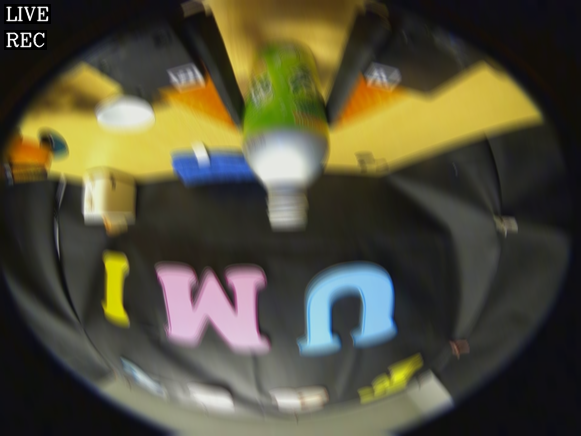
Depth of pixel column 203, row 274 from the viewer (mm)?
496 millimeters.
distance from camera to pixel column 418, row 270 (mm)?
530 millimeters.
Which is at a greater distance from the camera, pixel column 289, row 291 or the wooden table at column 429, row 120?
Pixel column 289, row 291.
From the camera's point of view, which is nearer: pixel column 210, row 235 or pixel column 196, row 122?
Pixel column 196, row 122.
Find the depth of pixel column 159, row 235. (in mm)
519 millimeters.
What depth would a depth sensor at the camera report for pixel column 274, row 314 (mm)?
485 millimeters.
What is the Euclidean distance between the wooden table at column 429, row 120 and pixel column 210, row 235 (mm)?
636 millimeters.
